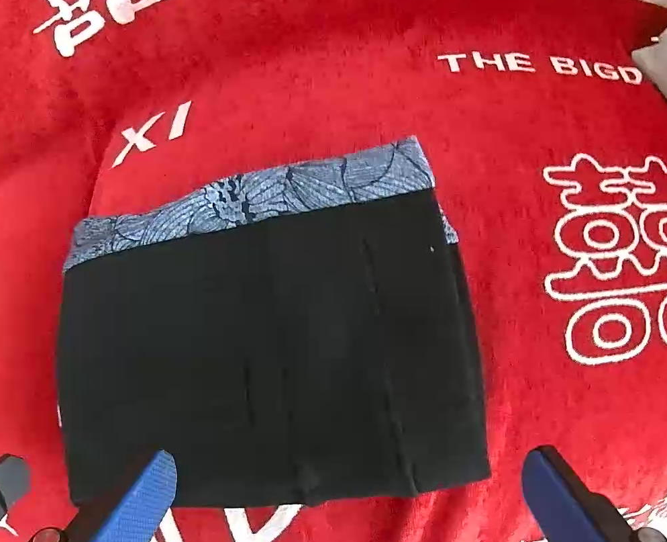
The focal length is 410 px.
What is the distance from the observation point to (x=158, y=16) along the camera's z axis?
0.969 feet

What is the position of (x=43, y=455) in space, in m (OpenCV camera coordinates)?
(-0.286, 0.165, 0.297)

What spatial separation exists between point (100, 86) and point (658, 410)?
58.3cm

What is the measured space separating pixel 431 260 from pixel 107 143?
406 millimetres

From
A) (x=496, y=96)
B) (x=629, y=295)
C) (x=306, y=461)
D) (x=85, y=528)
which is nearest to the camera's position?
(x=85, y=528)

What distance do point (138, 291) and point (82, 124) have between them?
0.301m

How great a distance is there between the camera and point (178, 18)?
30.4 centimetres

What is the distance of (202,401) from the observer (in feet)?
0.697

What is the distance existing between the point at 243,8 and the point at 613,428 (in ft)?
1.482

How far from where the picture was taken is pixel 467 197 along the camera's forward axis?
289 millimetres

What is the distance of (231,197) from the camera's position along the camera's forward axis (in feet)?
0.784

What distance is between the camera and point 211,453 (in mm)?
203

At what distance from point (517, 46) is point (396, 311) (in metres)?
0.319

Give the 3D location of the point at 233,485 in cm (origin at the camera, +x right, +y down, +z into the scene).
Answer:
(-5.6, 11.4, 19.6)

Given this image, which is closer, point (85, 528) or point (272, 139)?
point (85, 528)

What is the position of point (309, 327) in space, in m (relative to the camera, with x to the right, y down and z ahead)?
(-0.012, 0.029, 0.212)

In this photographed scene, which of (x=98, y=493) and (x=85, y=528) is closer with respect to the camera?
(x=85, y=528)

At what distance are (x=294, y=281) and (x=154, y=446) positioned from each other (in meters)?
0.127

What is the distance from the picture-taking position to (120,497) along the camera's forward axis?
0.261 ft

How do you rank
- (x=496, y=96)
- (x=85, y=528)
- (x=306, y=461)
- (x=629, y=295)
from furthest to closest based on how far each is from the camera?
(x=496, y=96) > (x=629, y=295) > (x=306, y=461) > (x=85, y=528)

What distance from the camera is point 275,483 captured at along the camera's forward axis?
19.2 cm

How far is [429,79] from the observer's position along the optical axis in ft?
1.098

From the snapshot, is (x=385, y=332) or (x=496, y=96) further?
(x=496, y=96)
